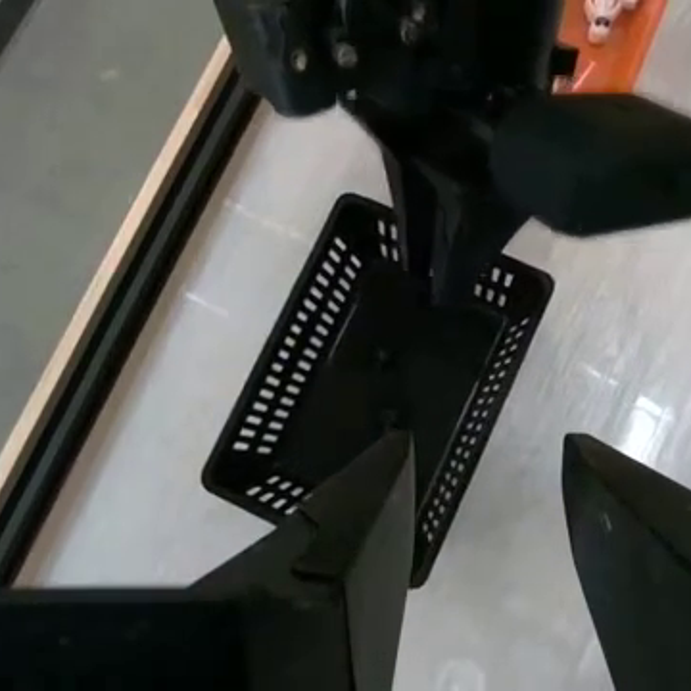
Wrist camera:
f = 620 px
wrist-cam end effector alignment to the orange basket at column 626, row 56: right by 9 cm, up by 9 cm
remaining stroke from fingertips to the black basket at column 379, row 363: 22 cm
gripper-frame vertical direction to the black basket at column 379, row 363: down
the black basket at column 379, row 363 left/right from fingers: left by 4 cm
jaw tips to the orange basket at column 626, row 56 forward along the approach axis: 26 cm
